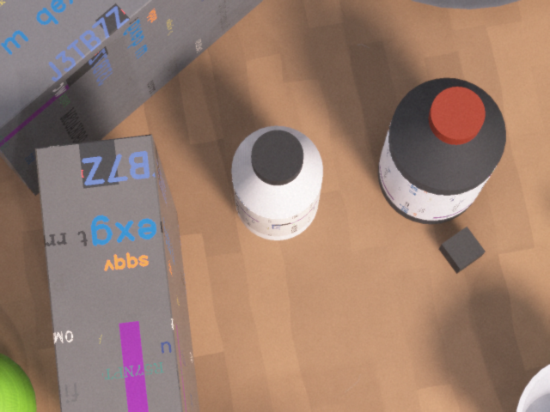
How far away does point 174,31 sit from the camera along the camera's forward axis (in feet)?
3.102

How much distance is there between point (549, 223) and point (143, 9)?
1.025 feet

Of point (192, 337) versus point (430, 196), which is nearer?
point (430, 196)

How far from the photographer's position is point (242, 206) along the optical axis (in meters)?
0.947

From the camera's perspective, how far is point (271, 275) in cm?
100.4

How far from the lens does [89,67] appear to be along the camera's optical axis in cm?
88.2

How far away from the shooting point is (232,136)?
1022 millimetres

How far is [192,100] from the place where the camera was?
1026 mm

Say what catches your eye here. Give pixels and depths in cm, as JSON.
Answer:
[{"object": "bottle", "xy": [440, 149], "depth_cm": 88.2}]

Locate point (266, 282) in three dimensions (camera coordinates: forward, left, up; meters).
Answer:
(1.003, 0.005, -0.049)

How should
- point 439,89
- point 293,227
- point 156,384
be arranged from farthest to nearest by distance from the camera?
point 293,227 > point 439,89 > point 156,384

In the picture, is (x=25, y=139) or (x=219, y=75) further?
(x=219, y=75)

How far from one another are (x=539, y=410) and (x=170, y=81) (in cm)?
31.9

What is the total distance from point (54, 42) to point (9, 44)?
0.025 meters

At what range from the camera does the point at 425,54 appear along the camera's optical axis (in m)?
1.033

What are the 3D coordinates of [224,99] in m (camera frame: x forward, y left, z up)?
(1.026, 0.033, 0.070)

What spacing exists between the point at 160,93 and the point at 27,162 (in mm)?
124

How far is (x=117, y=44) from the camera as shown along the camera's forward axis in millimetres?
885
